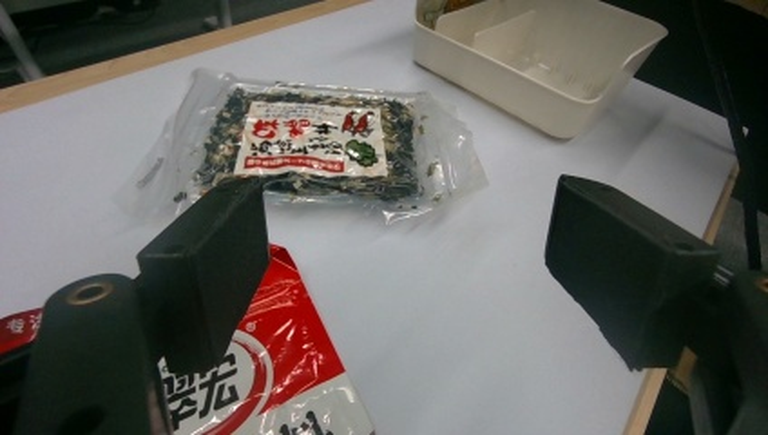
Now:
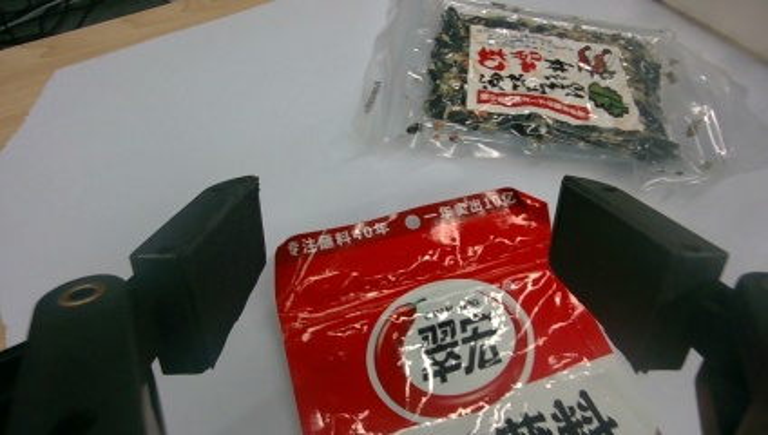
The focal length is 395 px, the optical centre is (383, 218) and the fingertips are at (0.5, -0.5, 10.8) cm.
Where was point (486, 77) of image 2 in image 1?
[256, 145]
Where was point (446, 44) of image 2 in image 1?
[226, 120]
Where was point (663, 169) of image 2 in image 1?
[401, 205]
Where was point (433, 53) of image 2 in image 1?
[212, 128]
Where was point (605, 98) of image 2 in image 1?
[360, 152]
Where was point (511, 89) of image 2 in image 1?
[278, 153]
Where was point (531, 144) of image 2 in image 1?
[287, 198]
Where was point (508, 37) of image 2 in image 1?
[284, 109]
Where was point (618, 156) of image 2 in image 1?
[364, 199]
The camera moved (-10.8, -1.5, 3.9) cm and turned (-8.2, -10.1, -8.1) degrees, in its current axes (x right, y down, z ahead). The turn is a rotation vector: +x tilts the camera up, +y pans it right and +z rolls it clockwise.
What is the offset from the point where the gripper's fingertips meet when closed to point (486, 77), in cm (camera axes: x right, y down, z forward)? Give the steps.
Match in image 1: (256, 145)
Lens distortion: small
With the camera's turn undone = (256, 145) rotated by (8.2, 10.1, 8.1) degrees = (341, 76)
Parallax in x = 341 − 486 = -145 px
Pixels from centre = 341 − 383 = -42 px
Depth = (focal length × move right − pixels from centre × move ahead) ÷ parallax = (395 × (-10.8) − (-42) × 3.9) ÷ (-145) = (-4266 − (-163.8)) ÷ (-145) = -4102.2 ÷ (-145) = 28.3 cm
Right of the camera = (x − centre x) × depth ÷ focal length = (486 − 383) × 28.3 ÷ 395 = 7.4 cm
Down from the camera = (y − centre y) × depth ÷ focal length = (77 − 218) × 28.3 ÷ 395 = -10.1 cm
From the fingertips = (right, down, depth) − fingertips = (7.4, -10.1, 28.3) − (0.5, -0.5, 10.8) = (6.9, -9.6, 17.5) cm
Between the fingers? no
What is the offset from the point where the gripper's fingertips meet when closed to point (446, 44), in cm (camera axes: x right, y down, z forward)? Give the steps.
Match in image 1: (226, 120)
Lens distortion: small
With the camera's turn undone = (226, 120) rotated by (8.2, 10.1, 8.1) degrees = (315, 47)
Parallax in x = 315 − 446 = -131 px
Pixels from centre = 315 − 383 = -68 px
Depth = (focal length × move right − pixels from centre × move ahead) ÷ parallax = (395 × (-10.8) − (-68) × 3.9) ÷ (-131) = (-4266 − (-265.2)) ÷ (-131) = -4000.8 ÷ (-131) = 30.5 cm
Right of the camera = (x − centre x) × depth ÷ focal length = (446 − 383) × 30.5 ÷ 395 = 4.9 cm
Down from the camera = (y − centre y) × depth ÷ focal length = (44 − 218) × 30.5 ÷ 395 = -13.4 cm
From the fingertips = (right, down, depth) − fingertips = (4.9, -13.4, 30.5) − (0.5, -0.5, 10.8) = (4.4, -12.9, 19.7) cm
Between the fingers? no
